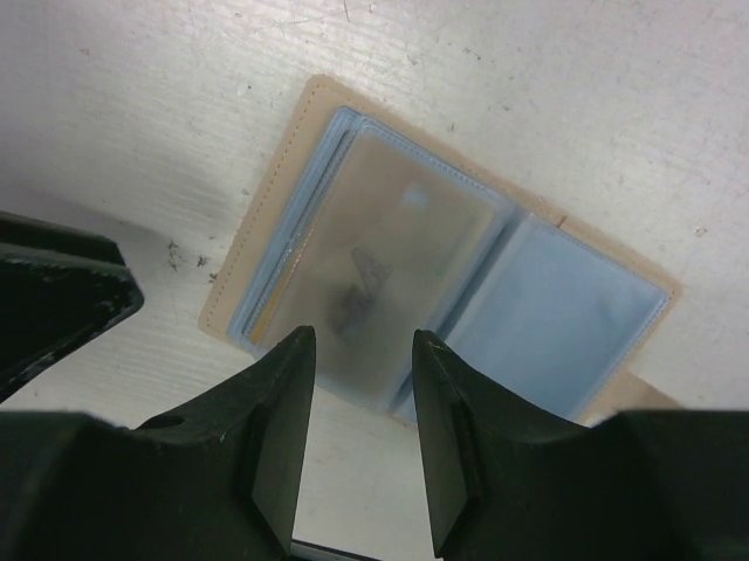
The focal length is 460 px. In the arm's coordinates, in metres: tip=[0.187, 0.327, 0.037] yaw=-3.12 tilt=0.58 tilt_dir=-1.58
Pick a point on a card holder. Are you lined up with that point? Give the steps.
Card holder: pixel (550, 316)
Going straight down, the gripper lands at: (362, 308)
Gap right in the image ~ 0.069 m
Gap up in the image ~ 0.000 m
Image right, in the arm's axes = (cos(yaw), sin(yaw)) = (cos(-3.12), sin(-3.12)) = (-1.000, -0.022)
Image up, in the arm's axes = (-sin(yaw), cos(yaw)) = (0.022, -1.000)
Move = gap right * image right + gap up * image up = 0.069 * (-1.000, -0.022) + 0.000 * (0.022, -1.000) = (-0.069, -0.002) m
Goal = tip + move = (0.187, 0.327) + (-0.069, -0.002) = (0.118, 0.325) m
Distance to move = sqrt((-0.069)**2 + (-0.002)**2) = 0.069 m
Lined up (within 0.02 m)? 0.069 >= 0.02, so no
